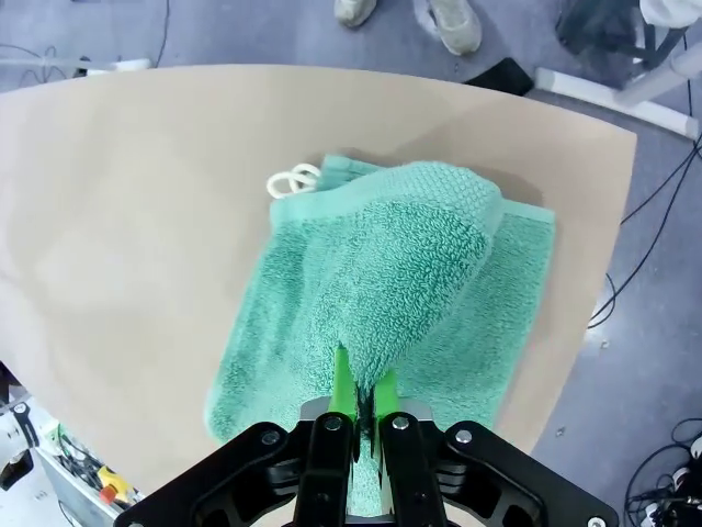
**Let me know whether the spot at <394, 27> is farther from the camera than 630 mm.
[1] No [2] Yes**
[2] Yes

**Camera distance of the spot at <206, 21>?
[1] 2046 mm [2] 3418 mm [3] 5709 mm [4] 1225 mm**
[4] 1225 mm

**How far back from the lens is the spot at <187, 38>?
[1] 2172 mm [2] 1271 mm**
[2] 1271 mm

**distance camera the spot at <603, 491>
[1] 1896 mm [2] 1111 mm [3] 651 mm [4] 382 mm**
[2] 1111 mm

**If I'm looking through this camera, how far away is the spot at <221, 237>?
[1] 1965 mm [2] 1077 mm [3] 323 mm [4] 590 mm**
[3] 323 mm

**Check whether the spot at <76, 366> lies at a greater depth than the spot at <225, 37>.
[1] Yes [2] No**
[2] No

